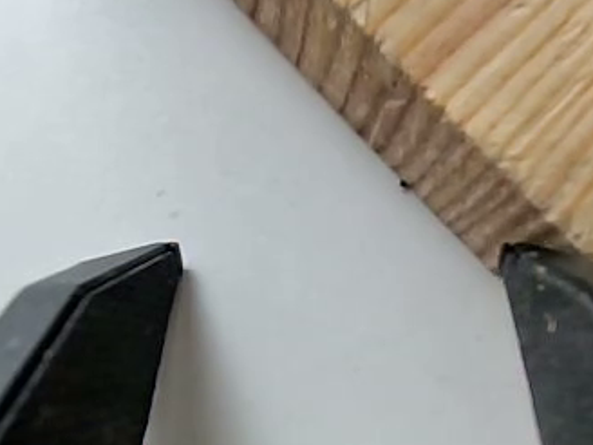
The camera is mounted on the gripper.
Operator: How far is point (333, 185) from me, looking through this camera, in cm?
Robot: 10.8 cm.
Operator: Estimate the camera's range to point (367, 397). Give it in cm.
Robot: 9.7 cm.
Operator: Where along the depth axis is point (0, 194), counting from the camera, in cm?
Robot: 10.2 cm.
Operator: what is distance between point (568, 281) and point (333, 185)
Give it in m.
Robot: 0.050 m.
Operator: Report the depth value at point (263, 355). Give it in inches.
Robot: 3.9 in.
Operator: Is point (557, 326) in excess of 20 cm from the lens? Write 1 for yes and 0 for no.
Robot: 0
